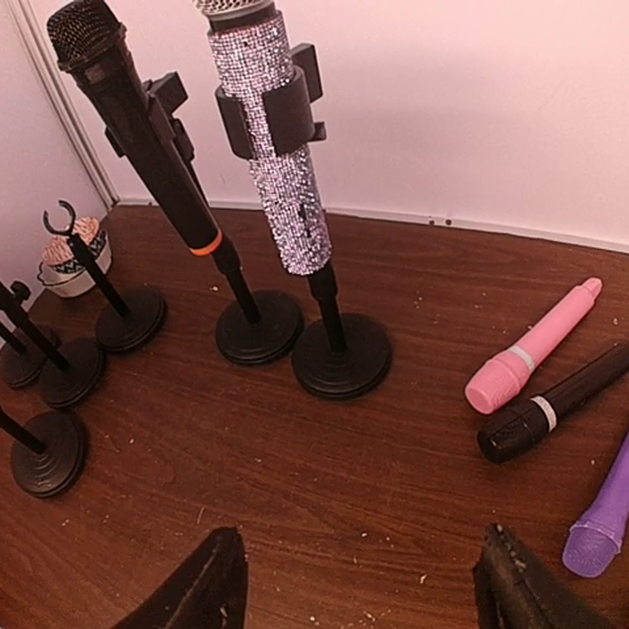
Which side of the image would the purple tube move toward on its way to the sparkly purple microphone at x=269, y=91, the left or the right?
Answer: left
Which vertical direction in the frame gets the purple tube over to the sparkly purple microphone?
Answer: up
